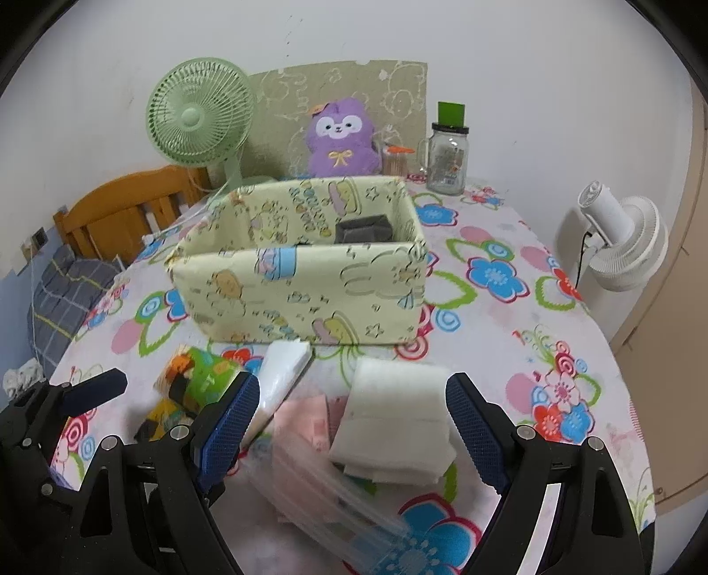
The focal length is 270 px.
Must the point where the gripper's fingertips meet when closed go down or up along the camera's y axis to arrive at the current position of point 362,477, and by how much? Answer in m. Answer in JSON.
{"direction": "down", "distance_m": 0.067}

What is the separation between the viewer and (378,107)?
48.6cm

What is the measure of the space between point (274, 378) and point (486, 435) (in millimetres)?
155

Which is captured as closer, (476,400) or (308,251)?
(476,400)

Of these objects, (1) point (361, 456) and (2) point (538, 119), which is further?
(2) point (538, 119)

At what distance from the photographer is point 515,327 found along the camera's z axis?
0.23 metres

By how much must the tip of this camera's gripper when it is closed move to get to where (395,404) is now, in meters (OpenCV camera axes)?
(0.026, 0.028, 0.034)

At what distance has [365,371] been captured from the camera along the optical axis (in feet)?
0.62

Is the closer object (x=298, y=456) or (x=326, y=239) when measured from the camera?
(x=298, y=456)

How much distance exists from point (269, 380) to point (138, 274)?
344 millimetres

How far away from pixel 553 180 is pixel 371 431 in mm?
760

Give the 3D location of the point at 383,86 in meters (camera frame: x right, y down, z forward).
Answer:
(0.068, -0.469, 0.449)

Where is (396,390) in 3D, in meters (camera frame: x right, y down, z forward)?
(0.029, 0.058, 0.172)

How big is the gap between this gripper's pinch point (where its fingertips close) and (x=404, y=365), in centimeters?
7.1

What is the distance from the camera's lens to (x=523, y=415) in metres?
0.17

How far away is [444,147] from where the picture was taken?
0.42 metres

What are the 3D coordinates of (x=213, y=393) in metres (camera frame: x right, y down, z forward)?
(-0.101, 0.066, 0.172)

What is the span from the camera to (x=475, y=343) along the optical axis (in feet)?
0.73

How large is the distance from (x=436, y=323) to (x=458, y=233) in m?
0.19

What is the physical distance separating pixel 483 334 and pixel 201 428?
23.3 cm

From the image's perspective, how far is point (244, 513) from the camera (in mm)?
130

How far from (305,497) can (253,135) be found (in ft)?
2.29

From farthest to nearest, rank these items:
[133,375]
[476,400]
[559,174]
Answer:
[559,174] → [133,375] → [476,400]

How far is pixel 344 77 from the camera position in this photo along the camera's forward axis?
441 mm

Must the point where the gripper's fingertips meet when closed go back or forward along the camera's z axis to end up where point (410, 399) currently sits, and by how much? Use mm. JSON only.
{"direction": "forward", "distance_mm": 36}

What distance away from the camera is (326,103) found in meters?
0.46

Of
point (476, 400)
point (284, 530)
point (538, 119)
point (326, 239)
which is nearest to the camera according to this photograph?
point (476, 400)
